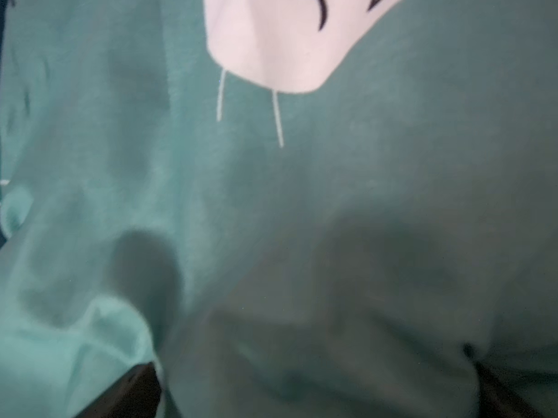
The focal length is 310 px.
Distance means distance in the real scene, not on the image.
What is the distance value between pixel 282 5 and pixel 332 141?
0.133 feet

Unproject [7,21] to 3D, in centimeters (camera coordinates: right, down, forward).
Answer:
(-18.0, -11.6, 21.7)

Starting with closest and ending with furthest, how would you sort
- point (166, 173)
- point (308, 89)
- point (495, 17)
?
point (495, 17), point (308, 89), point (166, 173)

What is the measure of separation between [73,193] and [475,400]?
14.8cm

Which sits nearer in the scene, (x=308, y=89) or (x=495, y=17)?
(x=495, y=17)

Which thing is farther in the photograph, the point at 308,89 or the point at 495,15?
the point at 308,89

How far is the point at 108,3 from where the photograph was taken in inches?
5.14

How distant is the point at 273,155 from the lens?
9.6cm

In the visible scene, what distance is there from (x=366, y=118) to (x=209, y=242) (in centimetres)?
6.0

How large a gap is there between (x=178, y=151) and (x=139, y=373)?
0.07 metres

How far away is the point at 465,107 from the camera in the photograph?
0.230ft

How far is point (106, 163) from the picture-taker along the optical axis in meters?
0.12

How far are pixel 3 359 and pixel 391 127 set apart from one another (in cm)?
17.5

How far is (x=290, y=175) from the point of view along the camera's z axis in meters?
0.09

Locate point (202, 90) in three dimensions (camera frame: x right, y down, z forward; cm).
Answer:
(-2.5, -3.7, 10.6)

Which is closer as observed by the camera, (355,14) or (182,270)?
(355,14)

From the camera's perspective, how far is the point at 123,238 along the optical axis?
0.12m

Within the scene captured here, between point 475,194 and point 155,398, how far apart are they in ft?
0.36

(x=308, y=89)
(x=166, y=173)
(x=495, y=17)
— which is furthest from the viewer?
(x=166, y=173)

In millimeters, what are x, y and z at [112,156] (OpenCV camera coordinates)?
(-63, -18, 120)

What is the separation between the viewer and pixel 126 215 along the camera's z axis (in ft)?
0.38

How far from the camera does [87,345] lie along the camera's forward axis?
117 mm

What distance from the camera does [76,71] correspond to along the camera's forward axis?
0.14 metres
